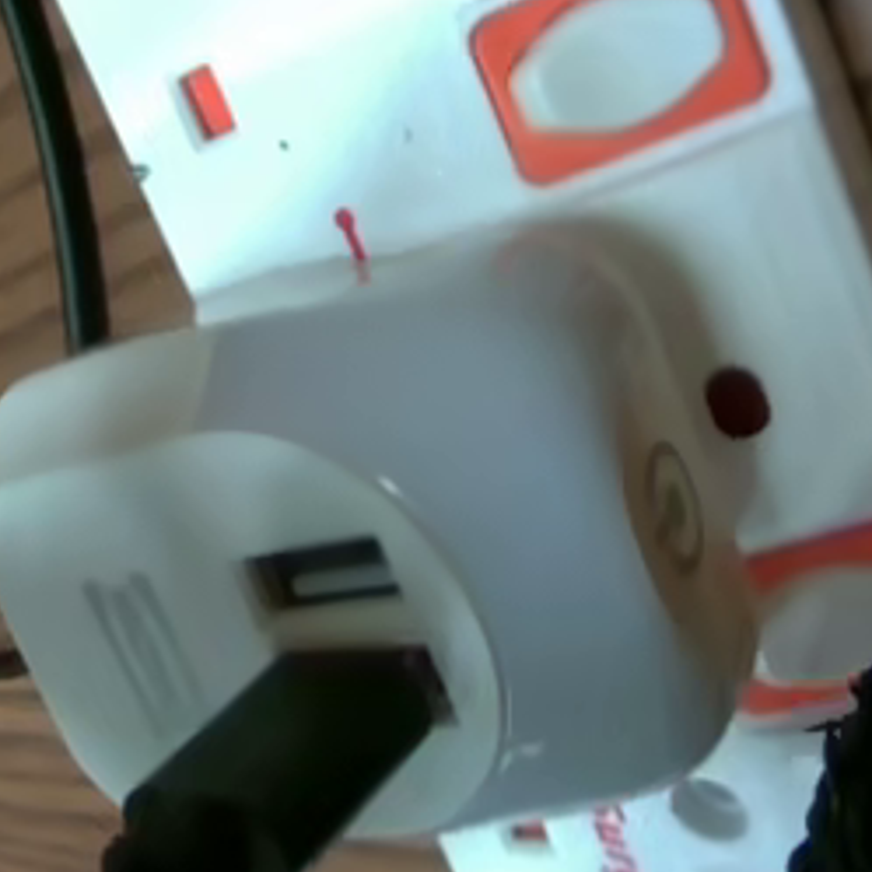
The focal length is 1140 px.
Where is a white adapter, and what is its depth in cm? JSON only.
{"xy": [393, 460], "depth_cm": 7.9}
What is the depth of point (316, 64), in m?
0.107
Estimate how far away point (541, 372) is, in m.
0.078
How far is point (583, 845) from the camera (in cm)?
12.4
